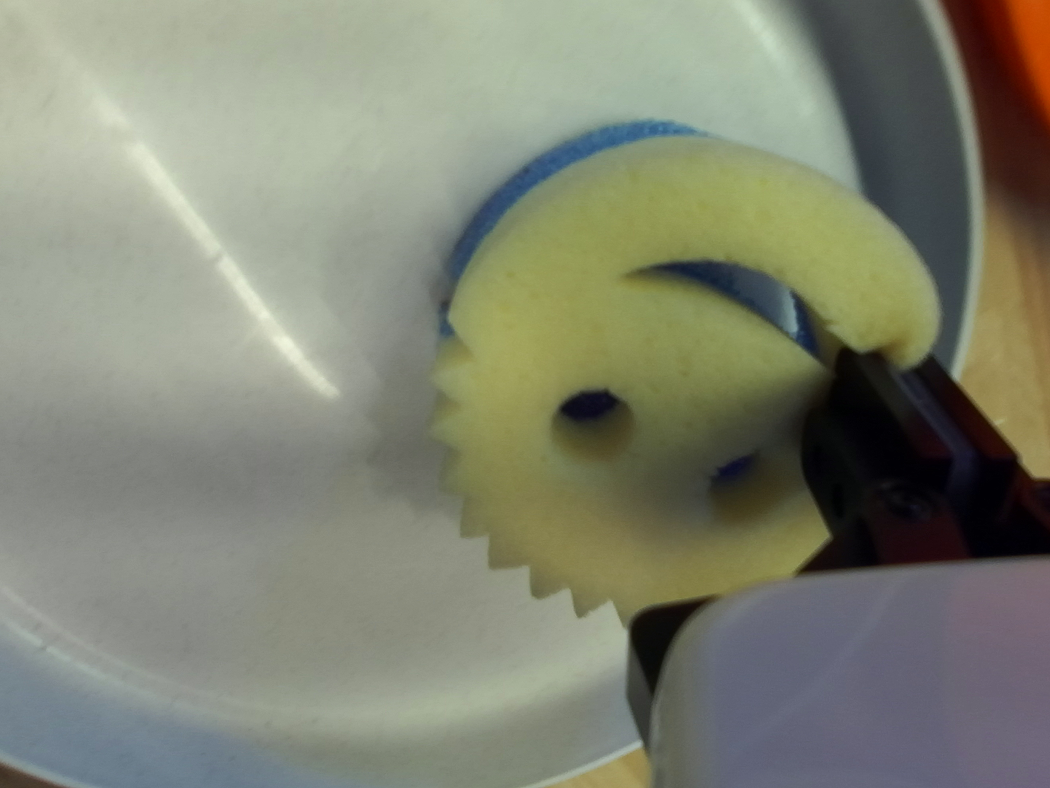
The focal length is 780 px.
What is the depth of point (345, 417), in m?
0.176
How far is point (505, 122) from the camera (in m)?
0.157
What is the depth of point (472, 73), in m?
0.152
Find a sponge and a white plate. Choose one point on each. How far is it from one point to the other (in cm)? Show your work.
Sponge: at (629, 337), depth ≈ 14.1 cm
White plate: at (161, 584), depth ≈ 18.1 cm
Offset in the image plane ≈ 11.9 cm
Depth offset = 18.1 - 14.1 = 4.0 cm
Straight-line distance = √(offset in the image plane² + depth offset²) = √(11.9² + 4.0²) = 12.6 cm
